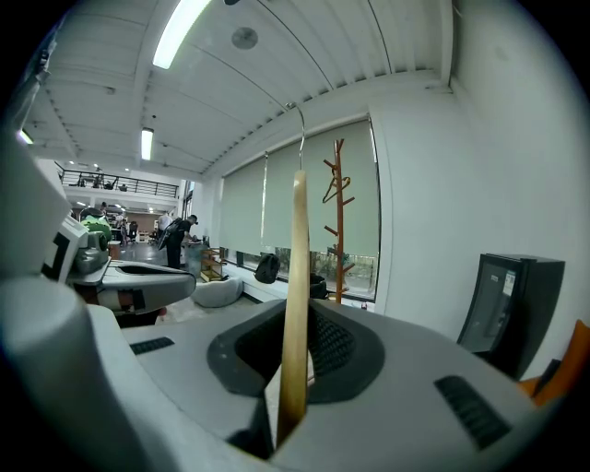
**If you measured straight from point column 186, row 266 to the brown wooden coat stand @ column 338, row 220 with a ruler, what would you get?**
The actual distance between point column 186, row 266 and the brown wooden coat stand @ column 338, row 220 is close to 3.9 meters.

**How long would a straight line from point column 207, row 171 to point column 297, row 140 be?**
A straight line from point column 207, row 171 to point column 297, row 140 would be 3.1 meters long.

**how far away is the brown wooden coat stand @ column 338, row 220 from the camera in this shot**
The distance from the camera to the brown wooden coat stand @ column 338, row 220 is 0.8 meters.

